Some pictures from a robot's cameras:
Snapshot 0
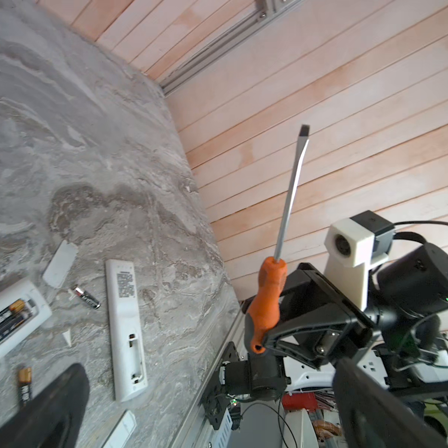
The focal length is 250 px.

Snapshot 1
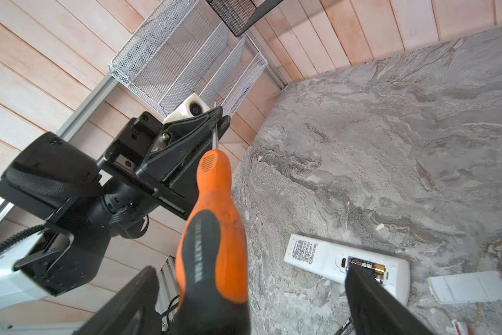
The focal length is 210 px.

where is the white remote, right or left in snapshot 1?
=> right
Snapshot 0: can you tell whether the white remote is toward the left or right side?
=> left
